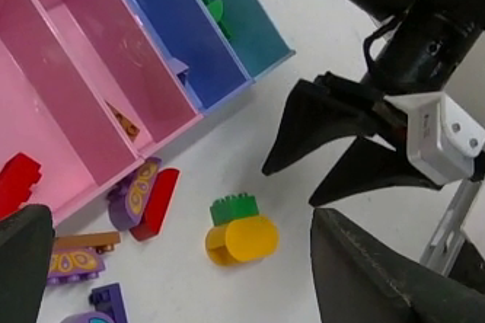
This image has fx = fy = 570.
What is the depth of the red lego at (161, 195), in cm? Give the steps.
True size ≈ 6.8 cm
Edge pixels: (139, 241), (175, 169)
Apparent size = √((175 - 139)² + (241 - 169)²) = 80 px
Distance from the camera = focal length × true size / apparent size = 570 × 6.8 / 80 = 48.5 cm
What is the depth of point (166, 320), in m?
0.486
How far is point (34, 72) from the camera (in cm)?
46.2
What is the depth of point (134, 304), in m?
0.474
